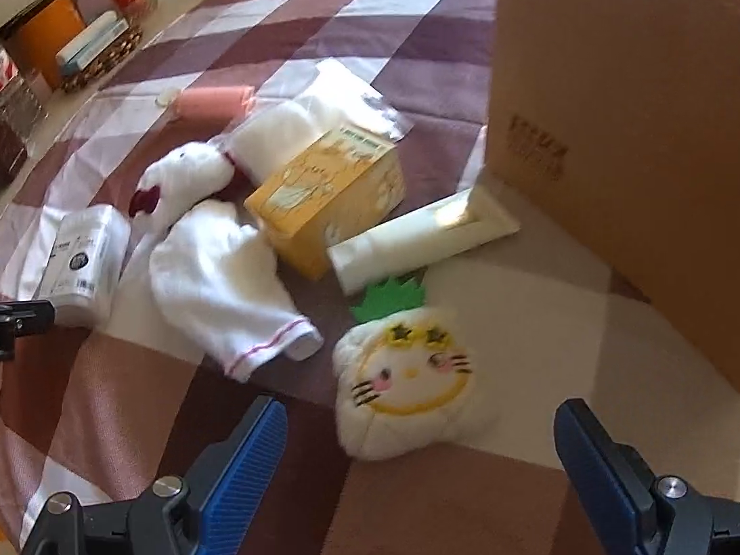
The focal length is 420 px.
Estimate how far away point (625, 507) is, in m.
0.07
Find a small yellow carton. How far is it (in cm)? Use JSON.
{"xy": [345, 181], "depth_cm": 21.8}
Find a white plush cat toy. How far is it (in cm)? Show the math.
Location: (405, 367)
Opposite edges: (337, 393), (474, 370)
Size in the image = sqrt((474 - 337)^2 + (393 - 370)^2) = 139 px
Real size ≈ 6.3 cm
Depth = focal length * real size / size in the image = 420 * 6.3 / 139 = 19.0 cm
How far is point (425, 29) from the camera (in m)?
0.38
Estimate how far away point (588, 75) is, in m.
0.16
